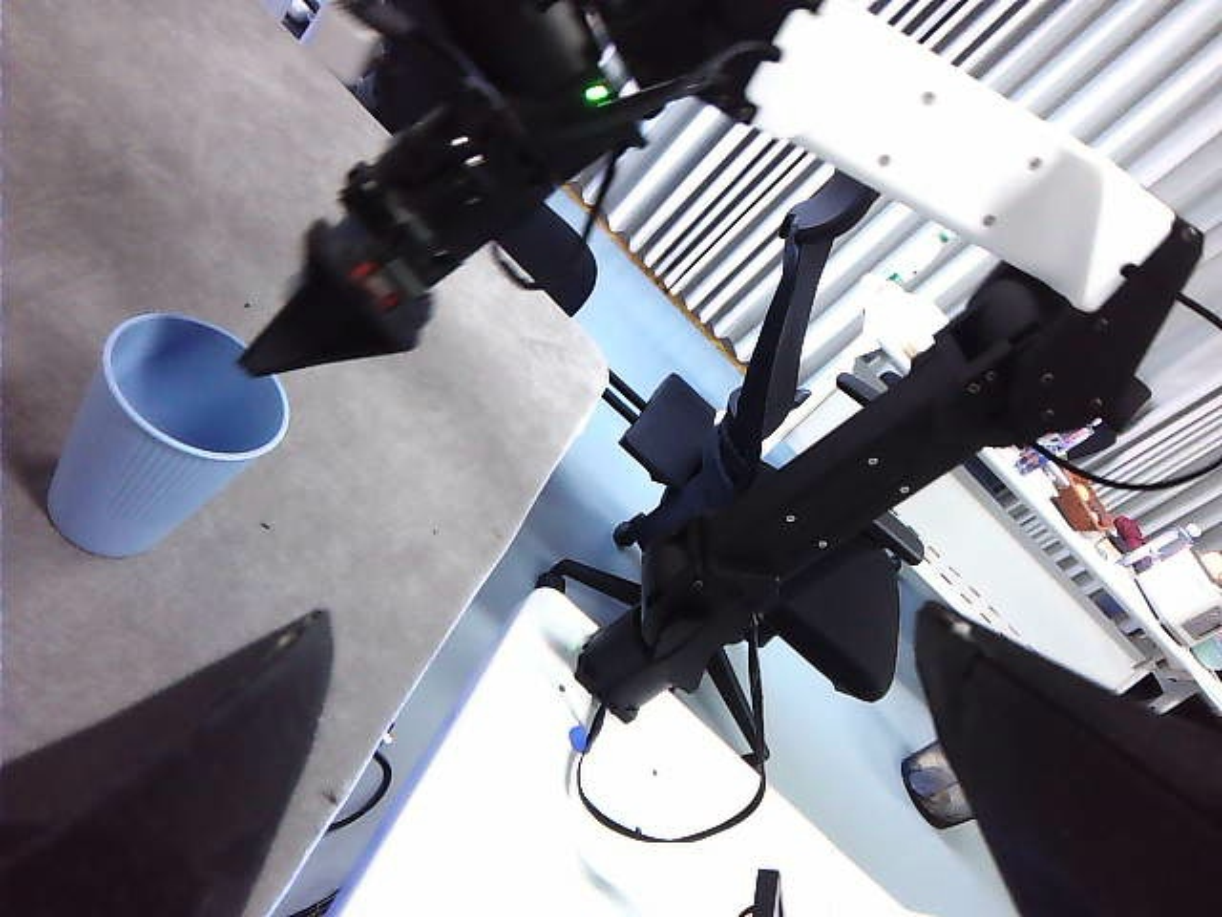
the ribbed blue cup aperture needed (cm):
7
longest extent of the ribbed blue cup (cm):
12
